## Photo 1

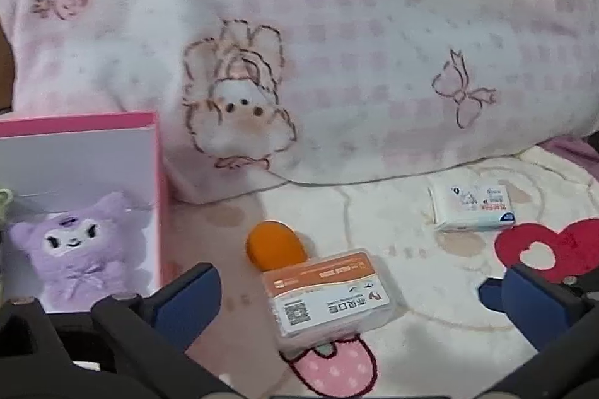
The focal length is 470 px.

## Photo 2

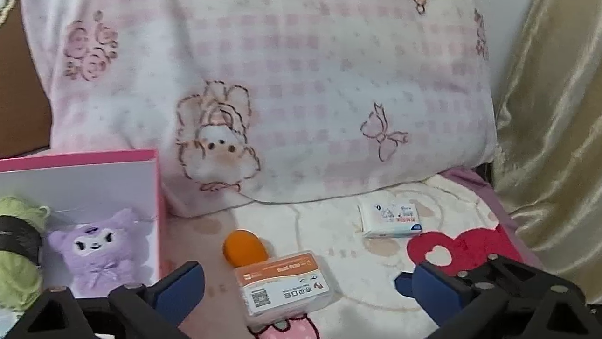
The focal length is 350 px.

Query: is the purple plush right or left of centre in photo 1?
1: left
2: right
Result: 1
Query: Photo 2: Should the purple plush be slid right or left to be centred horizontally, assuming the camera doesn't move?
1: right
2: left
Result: 1
